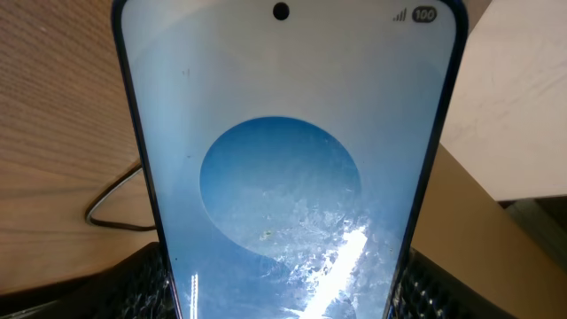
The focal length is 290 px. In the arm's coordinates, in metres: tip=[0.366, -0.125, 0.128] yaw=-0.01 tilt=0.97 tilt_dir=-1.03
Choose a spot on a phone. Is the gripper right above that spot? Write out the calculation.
Phone: at (288, 92)
Where the gripper would land: (283, 261)
Offset right in the picture ≈ 0.022 m
Offset up in the picture ≈ 0.047 m
Picture right, in the arm's axes = (cos(yaw), sin(yaw)) = (cos(-0.01), sin(-0.01)) = (1.000, -0.010)
Picture up, in the arm's axes = (-sin(yaw), cos(yaw)) = (0.010, 1.000)
Move = offset right × picture right + offset up × picture up = 0.022 × (1.000, -0.010) + 0.047 × (0.010, 1.000) = (0.022, 0.047) m
Target = tip + move = (0.366, -0.125) + (0.022, 0.047) = (0.388, -0.078) m
Length of the move = √(0.022² + 0.047²) = 0.052 m
Lined up (within 0.02 m)? 0.052 ≥ 0.02, so no
